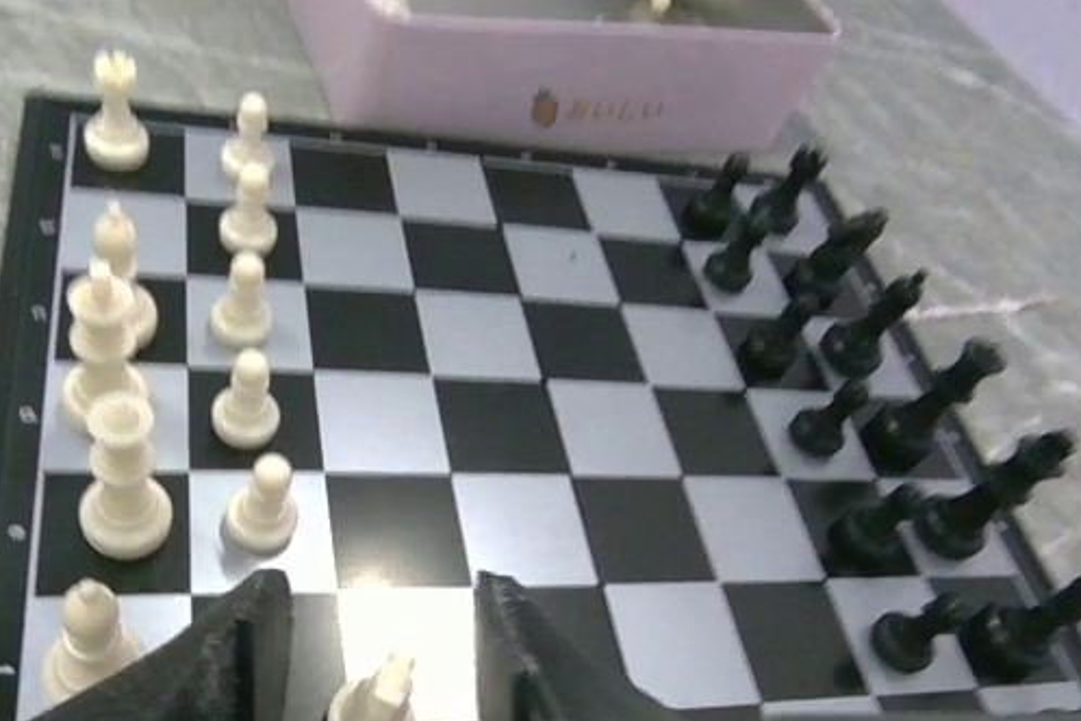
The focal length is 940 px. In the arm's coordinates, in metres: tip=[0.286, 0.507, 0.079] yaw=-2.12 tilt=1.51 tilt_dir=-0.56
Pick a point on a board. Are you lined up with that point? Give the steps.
Board: pixel (530, 435)
Where the gripper would land if it went straight down: (331, 712)
Gap right in the image ≈ 0.048 m
Gap up in the image ≈ 0.082 m
Image right, in the arm's axes = (cos(yaw), sin(yaw)) = (cos(-2.12), sin(-2.12)) = (-0.522, -0.853)
Image up, in the arm's axes = (-sin(yaw), cos(yaw)) = (0.853, -0.522)
Move = gap right × image right + gap up × image up = 0.048 × (-0.522, -0.853) + 0.082 × (0.853, -0.522) = (0.045, -0.084) m
Target = tip + move = (0.286, 0.507) + (0.045, -0.084) = (0.331, 0.423) m
Distance to move = √(0.045² + (-0.084)²) = 0.095 m
Lined up (within 0.02 m)? 0.095 ≥ 0.02, so no
